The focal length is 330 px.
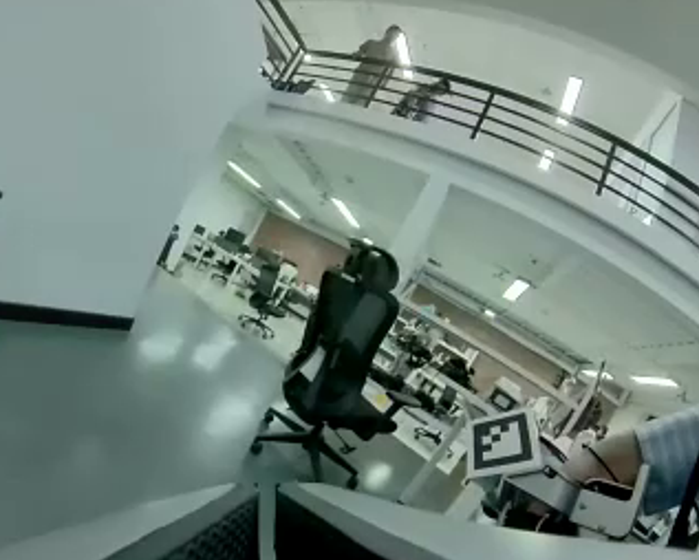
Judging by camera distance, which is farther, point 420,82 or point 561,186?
point 420,82

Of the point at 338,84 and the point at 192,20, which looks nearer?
the point at 192,20

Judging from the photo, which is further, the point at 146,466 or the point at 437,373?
the point at 437,373

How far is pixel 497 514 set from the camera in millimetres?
237

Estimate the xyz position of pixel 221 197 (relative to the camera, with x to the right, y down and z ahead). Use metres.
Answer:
(-1.997, -1.382, 5.061)

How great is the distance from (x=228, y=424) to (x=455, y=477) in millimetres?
2609

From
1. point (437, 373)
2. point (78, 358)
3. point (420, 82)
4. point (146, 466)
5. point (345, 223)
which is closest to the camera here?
point (146, 466)

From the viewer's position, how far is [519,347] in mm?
5008

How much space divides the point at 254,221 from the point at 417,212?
11.162 ft

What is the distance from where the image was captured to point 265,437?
1557 mm

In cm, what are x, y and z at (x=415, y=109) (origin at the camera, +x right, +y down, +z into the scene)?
(80.5, -193.8, 375.0)

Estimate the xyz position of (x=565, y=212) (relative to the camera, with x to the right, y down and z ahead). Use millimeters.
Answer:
(2024, -647, 3021)

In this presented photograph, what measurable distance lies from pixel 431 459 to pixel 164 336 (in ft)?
7.016

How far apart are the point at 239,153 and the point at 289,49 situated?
1.700 m

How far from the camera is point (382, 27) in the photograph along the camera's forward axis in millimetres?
4402

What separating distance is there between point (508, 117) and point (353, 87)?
6.072 ft

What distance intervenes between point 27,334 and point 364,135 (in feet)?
12.011

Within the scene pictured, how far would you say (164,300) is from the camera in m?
3.210

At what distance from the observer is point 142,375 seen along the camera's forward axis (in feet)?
5.158

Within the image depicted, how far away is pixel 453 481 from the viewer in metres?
2.989

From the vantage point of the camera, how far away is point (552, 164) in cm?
344.0

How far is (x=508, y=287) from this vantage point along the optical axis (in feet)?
15.802

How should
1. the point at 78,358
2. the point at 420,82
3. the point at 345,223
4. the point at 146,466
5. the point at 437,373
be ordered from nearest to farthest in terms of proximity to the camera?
the point at 146,466, the point at 78,358, the point at 437,373, the point at 420,82, the point at 345,223
